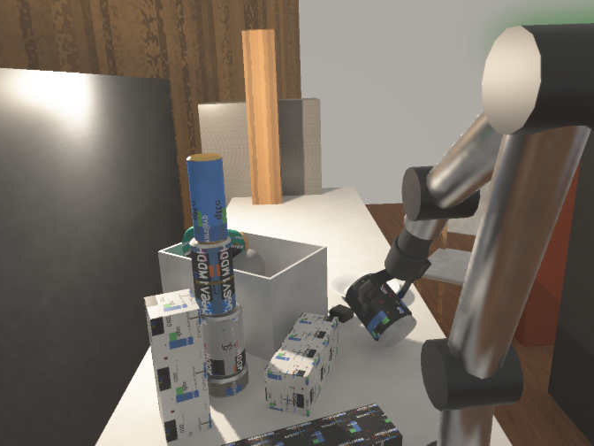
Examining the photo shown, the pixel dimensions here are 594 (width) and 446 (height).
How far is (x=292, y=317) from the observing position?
35.14 inches

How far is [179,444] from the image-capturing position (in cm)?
66.9

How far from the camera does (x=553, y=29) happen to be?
1.062 feet

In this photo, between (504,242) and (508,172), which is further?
(504,242)

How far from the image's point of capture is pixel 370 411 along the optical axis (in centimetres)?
62.1

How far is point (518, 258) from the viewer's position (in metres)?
0.410

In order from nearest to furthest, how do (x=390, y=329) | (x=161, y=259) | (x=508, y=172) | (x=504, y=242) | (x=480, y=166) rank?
(x=508, y=172)
(x=504, y=242)
(x=480, y=166)
(x=390, y=329)
(x=161, y=259)

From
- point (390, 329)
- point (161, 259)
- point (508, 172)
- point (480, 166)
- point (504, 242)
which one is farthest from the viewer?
point (161, 259)

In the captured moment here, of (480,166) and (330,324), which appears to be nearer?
(480,166)

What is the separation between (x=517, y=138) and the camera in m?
0.366

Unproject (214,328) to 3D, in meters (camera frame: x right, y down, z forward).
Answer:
(-0.133, 0.170, 0.737)

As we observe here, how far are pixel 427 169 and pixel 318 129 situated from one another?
1.503 metres

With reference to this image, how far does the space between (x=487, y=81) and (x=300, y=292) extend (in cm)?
60.3

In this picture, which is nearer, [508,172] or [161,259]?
[508,172]

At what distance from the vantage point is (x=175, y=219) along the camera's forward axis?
2.233 m

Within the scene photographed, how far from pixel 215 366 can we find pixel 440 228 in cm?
42.3

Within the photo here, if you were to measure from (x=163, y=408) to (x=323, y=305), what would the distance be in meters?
0.427

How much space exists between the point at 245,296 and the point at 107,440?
319 mm

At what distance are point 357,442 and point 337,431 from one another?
30mm

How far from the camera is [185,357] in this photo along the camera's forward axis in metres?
0.650

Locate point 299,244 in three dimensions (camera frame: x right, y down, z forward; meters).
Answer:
(0.004, 0.047, 1.005)

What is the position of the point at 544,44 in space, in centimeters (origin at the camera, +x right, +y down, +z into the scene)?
(16.6, -12.0, 31.4)

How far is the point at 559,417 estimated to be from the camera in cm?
194.7
